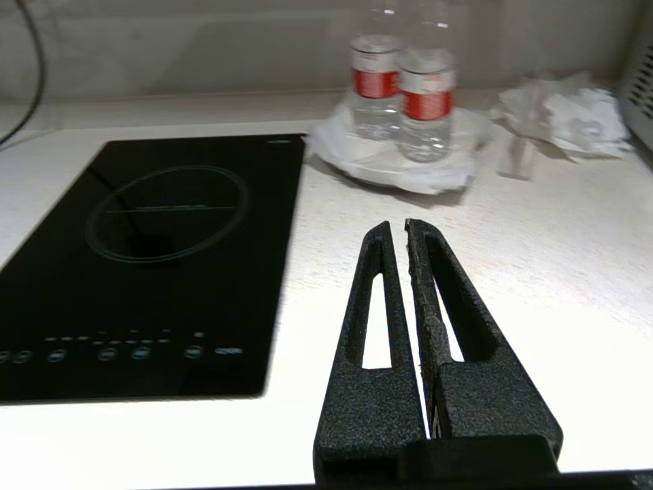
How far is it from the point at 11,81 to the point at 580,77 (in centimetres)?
87.1

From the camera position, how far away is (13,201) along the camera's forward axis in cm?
61.0

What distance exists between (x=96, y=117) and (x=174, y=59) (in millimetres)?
169

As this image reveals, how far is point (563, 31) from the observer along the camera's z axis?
60.7cm

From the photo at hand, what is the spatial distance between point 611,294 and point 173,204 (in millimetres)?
503

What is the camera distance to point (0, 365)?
16.07 inches

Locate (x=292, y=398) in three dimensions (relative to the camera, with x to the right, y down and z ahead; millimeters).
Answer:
(-27, 124, 359)

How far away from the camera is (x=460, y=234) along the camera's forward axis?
484 millimetres

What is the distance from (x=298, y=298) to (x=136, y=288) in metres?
0.166

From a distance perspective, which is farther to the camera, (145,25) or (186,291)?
(145,25)

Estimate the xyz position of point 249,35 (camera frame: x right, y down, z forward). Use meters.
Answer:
(-0.110, -0.303, 0.647)

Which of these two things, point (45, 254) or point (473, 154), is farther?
point (473, 154)

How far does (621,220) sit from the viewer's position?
0.475 m

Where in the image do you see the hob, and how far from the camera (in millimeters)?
(124, 273), 480 millimeters

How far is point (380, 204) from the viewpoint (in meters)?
0.537

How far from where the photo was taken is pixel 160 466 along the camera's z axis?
33.2 cm

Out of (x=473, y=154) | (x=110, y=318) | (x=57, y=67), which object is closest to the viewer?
(x=110, y=318)

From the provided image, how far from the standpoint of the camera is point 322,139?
57.9 centimetres

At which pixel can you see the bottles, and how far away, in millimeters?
(426, 109), 495 millimeters
